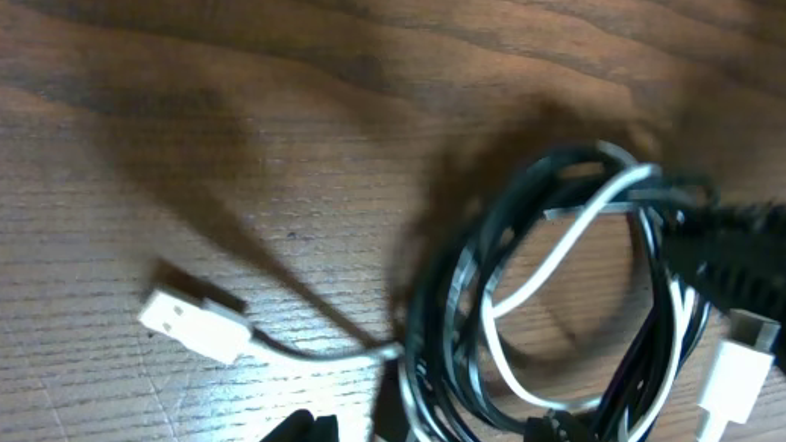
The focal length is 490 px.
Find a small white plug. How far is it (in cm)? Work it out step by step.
Pixel: (198, 322)
Edge pixels: (145, 300), (248, 346)
Apparent size = sqrt((248 - 145)**2 + (346 - 300)**2) = 113 px
Physical size ~ 3.0 cm
Depth = focal length * physical size / apparent size = 490 * 3.0 / 113 = 13.0 cm
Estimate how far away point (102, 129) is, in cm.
12.1
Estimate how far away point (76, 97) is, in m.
0.117
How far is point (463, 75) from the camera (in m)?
0.150
